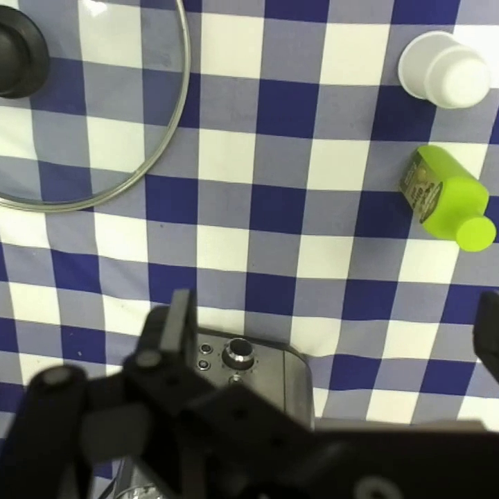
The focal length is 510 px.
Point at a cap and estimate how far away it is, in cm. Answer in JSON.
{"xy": [476, 233], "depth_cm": 29.4}
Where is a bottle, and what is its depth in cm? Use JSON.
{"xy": [445, 193], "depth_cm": 31.7}
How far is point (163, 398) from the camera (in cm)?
10.3
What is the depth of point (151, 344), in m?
0.123
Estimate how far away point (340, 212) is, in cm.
42.2
